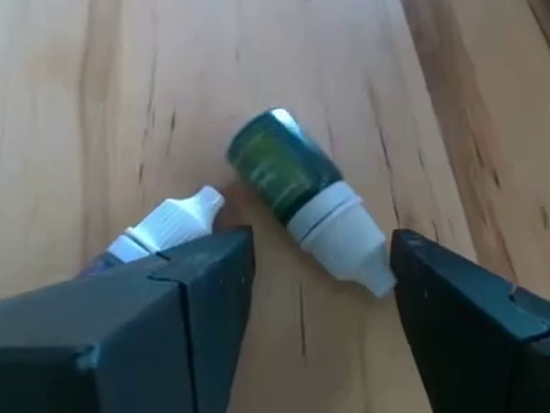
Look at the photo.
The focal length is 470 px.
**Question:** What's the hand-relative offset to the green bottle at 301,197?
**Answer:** Left by 0.7 cm, up by 1.5 cm and back by 0.7 cm.

